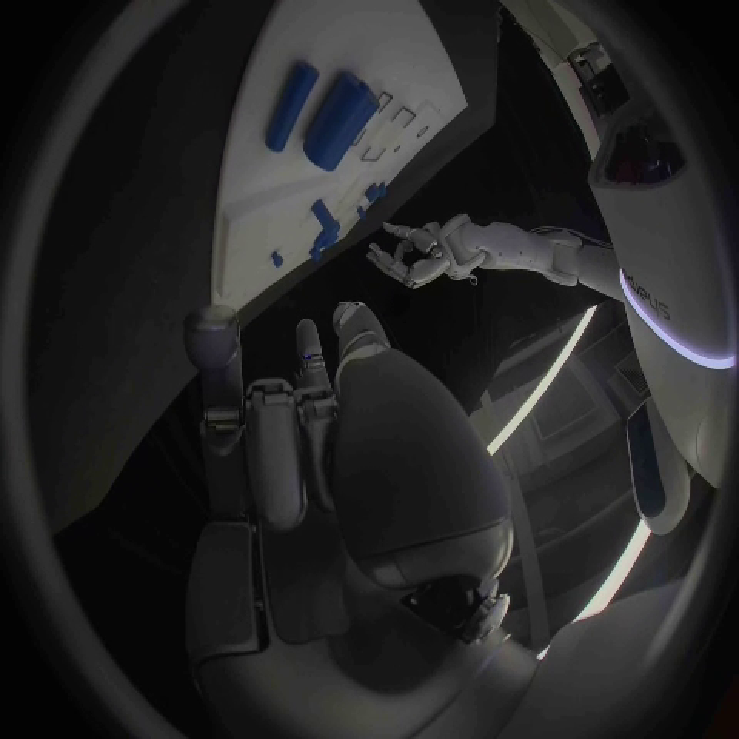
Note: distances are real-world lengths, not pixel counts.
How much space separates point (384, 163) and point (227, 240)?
9.93 inches

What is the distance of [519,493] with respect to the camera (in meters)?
2.061

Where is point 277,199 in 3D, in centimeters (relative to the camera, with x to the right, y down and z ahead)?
(-7.6, -12.0, 15.0)

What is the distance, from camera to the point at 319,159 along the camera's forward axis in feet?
0.403

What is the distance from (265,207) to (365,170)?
6.89 inches

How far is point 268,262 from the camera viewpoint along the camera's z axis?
243 mm

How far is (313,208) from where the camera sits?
0.207 m

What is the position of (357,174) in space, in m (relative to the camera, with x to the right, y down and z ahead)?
(-0.009, -0.215, 0.239)

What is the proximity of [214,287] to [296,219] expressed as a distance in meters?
0.111

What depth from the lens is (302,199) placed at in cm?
18.0

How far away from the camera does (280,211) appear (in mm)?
167

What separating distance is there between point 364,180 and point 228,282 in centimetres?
23.2

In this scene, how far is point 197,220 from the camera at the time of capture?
0.105 metres

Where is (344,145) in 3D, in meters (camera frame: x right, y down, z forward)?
(-0.015, -0.130, 0.117)

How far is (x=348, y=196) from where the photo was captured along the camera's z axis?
0.935 ft

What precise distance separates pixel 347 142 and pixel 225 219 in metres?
0.101

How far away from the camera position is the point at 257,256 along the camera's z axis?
202 mm
